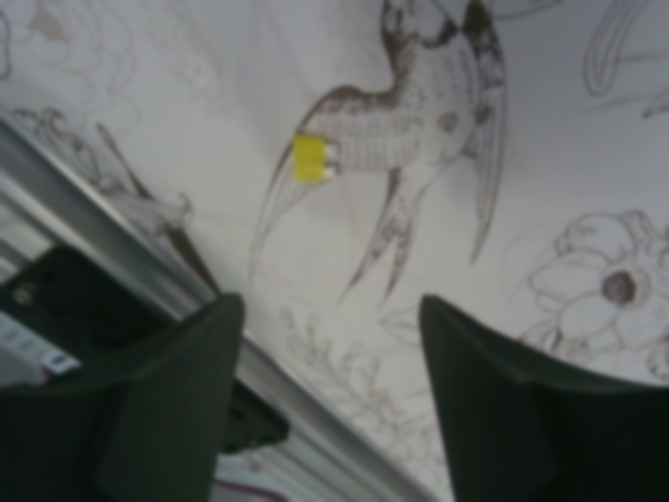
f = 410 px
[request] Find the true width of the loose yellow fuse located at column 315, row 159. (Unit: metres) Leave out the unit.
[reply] 0.019
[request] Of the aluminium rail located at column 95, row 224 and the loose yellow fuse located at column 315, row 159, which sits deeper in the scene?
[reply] aluminium rail
